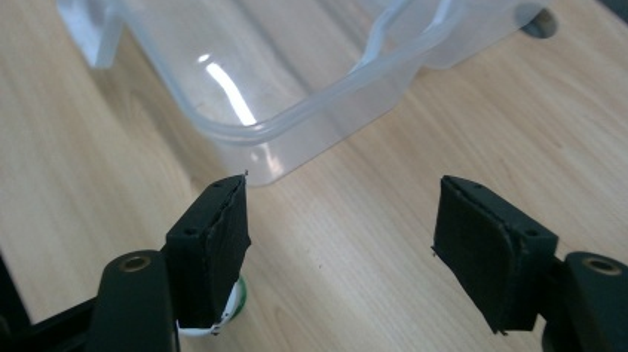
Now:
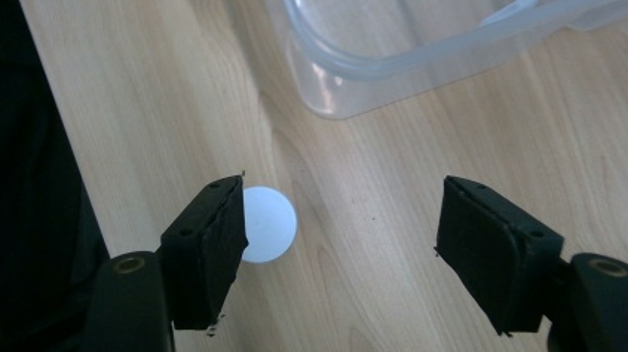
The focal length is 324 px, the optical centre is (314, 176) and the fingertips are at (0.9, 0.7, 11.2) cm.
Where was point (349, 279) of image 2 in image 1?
[312, 333]
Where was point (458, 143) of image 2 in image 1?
[377, 179]
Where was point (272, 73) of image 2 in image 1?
[199, 159]
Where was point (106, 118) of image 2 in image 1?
[46, 235]
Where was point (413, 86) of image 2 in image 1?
[323, 139]
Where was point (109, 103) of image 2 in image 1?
[48, 221]
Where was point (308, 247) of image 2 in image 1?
[264, 311]
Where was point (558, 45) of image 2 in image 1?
[433, 82]
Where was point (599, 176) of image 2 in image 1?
[504, 176]
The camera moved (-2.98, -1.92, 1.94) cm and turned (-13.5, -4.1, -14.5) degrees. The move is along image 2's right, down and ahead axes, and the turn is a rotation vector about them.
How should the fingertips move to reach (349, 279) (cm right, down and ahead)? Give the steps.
Same point in image 1: (312, 333)
Lens distortion: small
Without the rotation = (312, 333) rotated by (13.5, 4.1, 14.5) degrees = (307, 245)
Parallax in x = 307 - 349 = -42 px
Pixels from centre = 307 - 314 = -7 px
Depth = (focal length * move right - pixels from centre * move ahead) / parallax = (324 * (-2.98) - (-7) * 1.94) / (-42) = (-965.52 - (-13.58)) / (-42) = -951.94 / (-42) = 22.7 cm
Right of the camera = (x - centre x) * depth / focal length = (349 - 314) * 22.7 / 324 = 2.5 cm
Down from the camera = (y - centre y) * depth / focal length = (279 - 176) * 22.7 / 324 = 7.2 cm
Offset = (right, down, depth) - fingertips = (2.5, 7.2, 22.7) - (0.9, 0.7, 11.2) = (1.6, 6.5, 11.5) cm
Between the fingers? no
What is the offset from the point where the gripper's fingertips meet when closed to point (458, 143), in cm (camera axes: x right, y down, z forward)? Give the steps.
Same point in image 1: (377, 179)
Lens distortion: small
Without the rotation = (377, 179) rotated by (13.5, 4.1, 14.5) degrees = (410, 121)
Parallax in x = 410 - 458 = -48 px
Pixels from centre = 410 - 314 = 96 px
Depth = (focal length * move right - pixels from centre * move ahead) / parallax = (324 * (-2.98) - 96 * 1.94) / (-48) = (-965.52 - 186.24) / (-48) = -1151.76 / (-48) = 24.0 cm
Right of the camera = (x - centre x) * depth / focal length = (458 - 314) * 24.0 / 324 = 10.7 cm
Down from the camera = (y - centre y) * depth / focal length = (143 - 176) * 24.0 / 324 = -2.4 cm
Offset = (right, down, depth) - fingertips = (10.7, -2.4, 24.0) - (0.9, 0.7, 11.2) = (9.8, -3.1, 12.8) cm
Between the fingers? no
